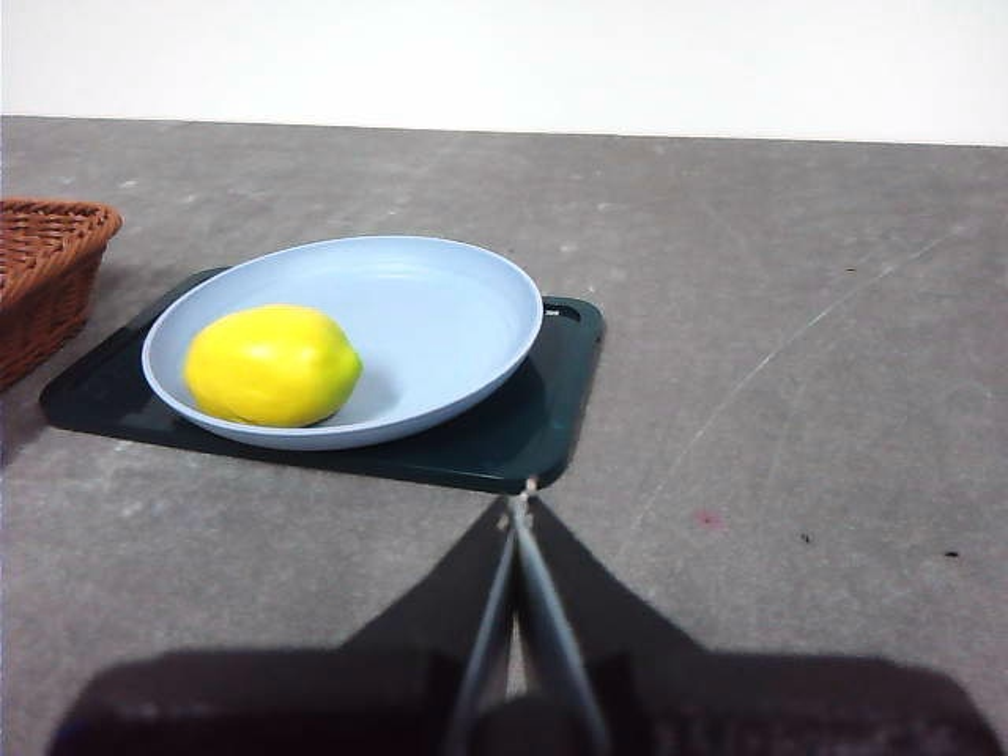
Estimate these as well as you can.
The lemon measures 7.5 cm across.
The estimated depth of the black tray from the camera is 32.7 cm.
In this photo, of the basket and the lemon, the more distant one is the basket.
